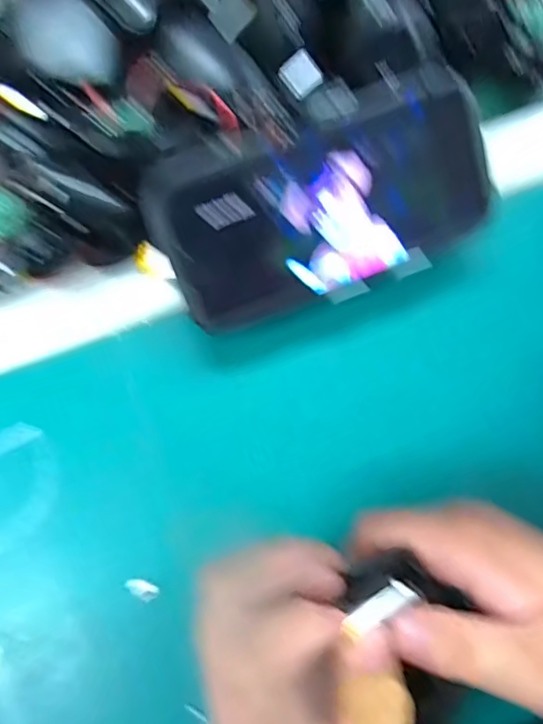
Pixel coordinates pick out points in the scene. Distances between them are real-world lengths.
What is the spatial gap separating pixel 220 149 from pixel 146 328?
0.350 feet

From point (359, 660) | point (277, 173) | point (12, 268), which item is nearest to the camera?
point (359, 660)

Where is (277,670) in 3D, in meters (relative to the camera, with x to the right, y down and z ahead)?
(0.002, 0.085, 0.148)

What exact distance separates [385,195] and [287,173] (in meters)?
0.05

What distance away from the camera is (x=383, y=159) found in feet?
0.90

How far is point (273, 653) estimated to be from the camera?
149 mm

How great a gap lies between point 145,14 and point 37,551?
0.970 ft

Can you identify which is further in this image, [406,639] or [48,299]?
[48,299]

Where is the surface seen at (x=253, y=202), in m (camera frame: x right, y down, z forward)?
(-0.009, -0.080, 0.268)

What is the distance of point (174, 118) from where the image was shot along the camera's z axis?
289mm

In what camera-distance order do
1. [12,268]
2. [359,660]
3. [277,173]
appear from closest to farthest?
1. [359,660]
2. [277,173]
3. [12,268]

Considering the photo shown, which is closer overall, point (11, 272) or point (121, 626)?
point (121, 626)

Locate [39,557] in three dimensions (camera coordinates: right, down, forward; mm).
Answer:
(-118, 99, 274)

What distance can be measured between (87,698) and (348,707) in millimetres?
157

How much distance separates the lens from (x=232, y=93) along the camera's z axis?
269 mm

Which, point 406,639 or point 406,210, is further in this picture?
point 406,210

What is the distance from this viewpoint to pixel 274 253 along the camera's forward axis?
276 mm

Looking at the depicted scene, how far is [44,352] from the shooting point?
30.4 centimetres

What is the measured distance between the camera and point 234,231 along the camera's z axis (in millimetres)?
271

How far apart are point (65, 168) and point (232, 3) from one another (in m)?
0.15

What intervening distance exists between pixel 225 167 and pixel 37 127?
0.11m

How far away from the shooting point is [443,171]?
0.28 metres

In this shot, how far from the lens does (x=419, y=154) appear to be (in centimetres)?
27.8
